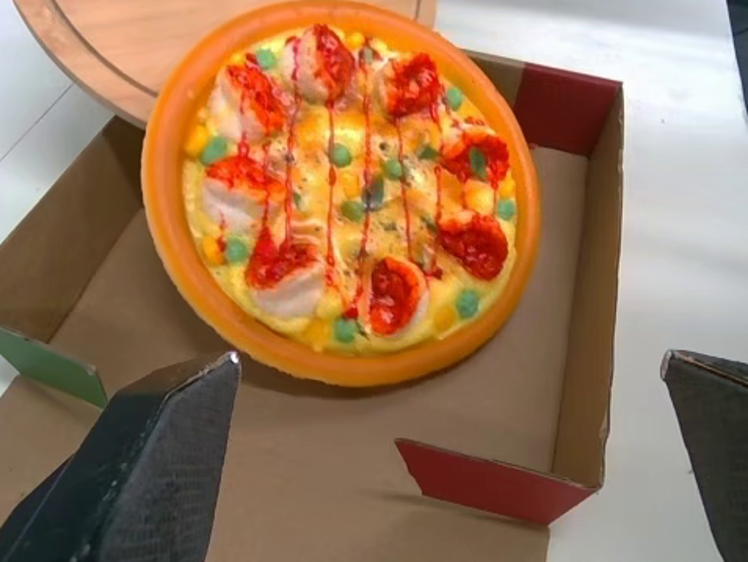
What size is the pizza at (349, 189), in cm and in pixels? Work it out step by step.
Physical size ≈ 13.9 cm
Edge pixels: (182, 189), (515, 189)
Size in pixels = 515 − 182 = 333 px
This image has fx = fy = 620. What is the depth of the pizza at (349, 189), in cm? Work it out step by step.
Depth = focal length × physical size ÷ size in pixels = 620 × 13.9 ÷ 333 = 25.9 cm
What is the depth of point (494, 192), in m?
0.268
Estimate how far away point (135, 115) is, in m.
0.252
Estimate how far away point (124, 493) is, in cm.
6.2
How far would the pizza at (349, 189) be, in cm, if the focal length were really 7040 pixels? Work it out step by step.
Depth = focal length × physical size ÷ size in pixels = 7040 × 13.9 ÷ 333 = 293.9 cm
